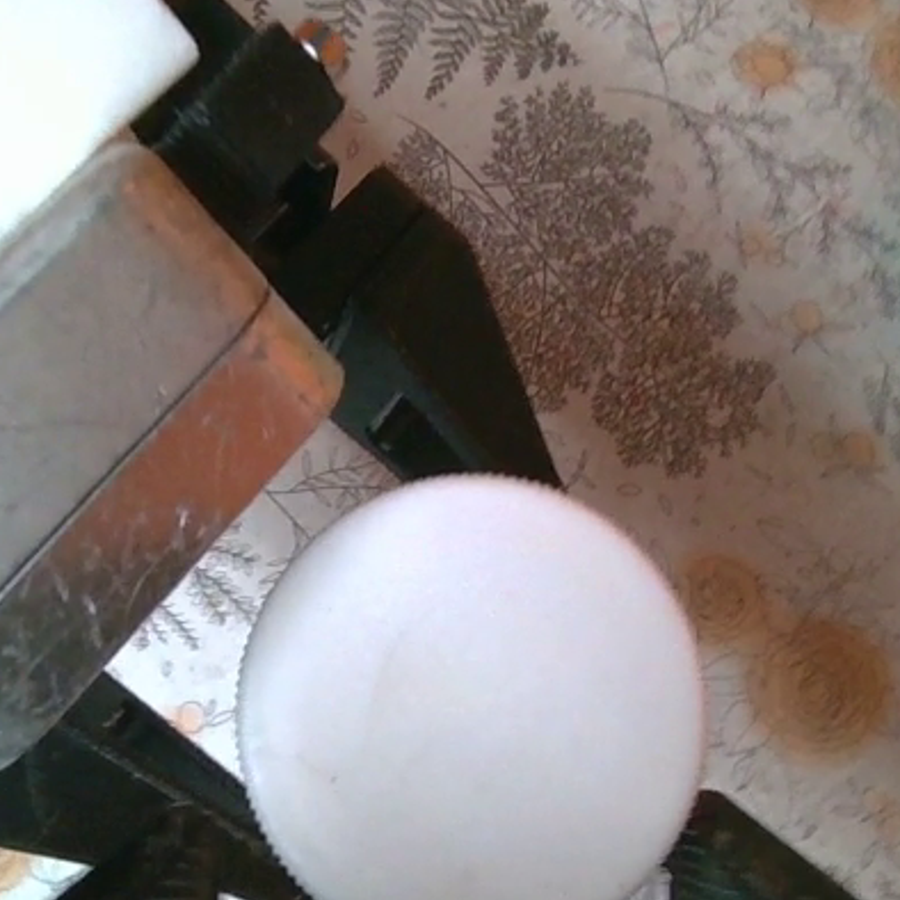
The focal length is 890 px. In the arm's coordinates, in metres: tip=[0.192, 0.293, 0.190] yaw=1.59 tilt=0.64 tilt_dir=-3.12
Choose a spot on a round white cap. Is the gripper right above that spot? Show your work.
Round white cap: pixel (471, 681)
Spot straight below the gripper: (444, 840)
Gap right in the image ≈ 0.002 m
Gap up in the image ≈ 0.016 m
Image right, in the arm's axes = (cos(yaw), sin(yaw)) = (cos(1.59), sin(1.59)) = (-0.019, 1.000)
Image up, in the arm's axes = (-sin(yaw), cos(yaw)) = (-1.000, -0.019)
Move = gap right × image right + gap up × image up = 0.002 × (-0.019, 1.000) + 0.016 × (-1.000, -0.019) = (-0.016, 0.002) m
New position = tip + move = (0.192, 0.293) + (-0.016, 0.002) = (0.176, 0.295) m
Distance to move = √((-0.016)² + 0.002²) = 0.016 m
Lined up (within 0.02 m)? 0.016 < 0.02, so yes
